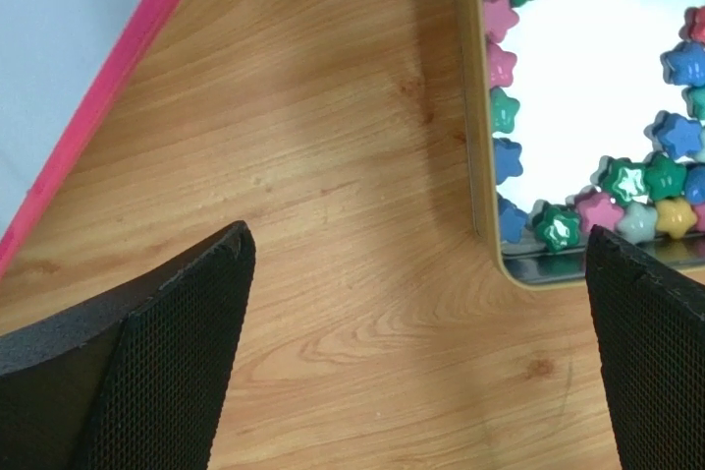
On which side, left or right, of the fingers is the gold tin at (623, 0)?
right
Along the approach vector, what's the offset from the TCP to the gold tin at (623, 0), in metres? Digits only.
0.191
